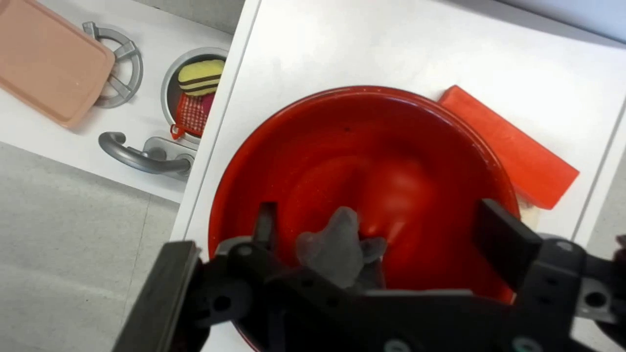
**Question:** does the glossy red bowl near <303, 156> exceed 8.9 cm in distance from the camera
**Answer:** Yes.

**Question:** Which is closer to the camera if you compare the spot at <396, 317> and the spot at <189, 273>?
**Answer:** The spot at <396, 317>.

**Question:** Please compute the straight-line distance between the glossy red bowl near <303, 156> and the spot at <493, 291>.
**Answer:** 12.7 cm.

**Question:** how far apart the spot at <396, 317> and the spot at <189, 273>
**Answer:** 5.8 cm.

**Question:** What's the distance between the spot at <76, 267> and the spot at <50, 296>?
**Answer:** 13.1 cm.

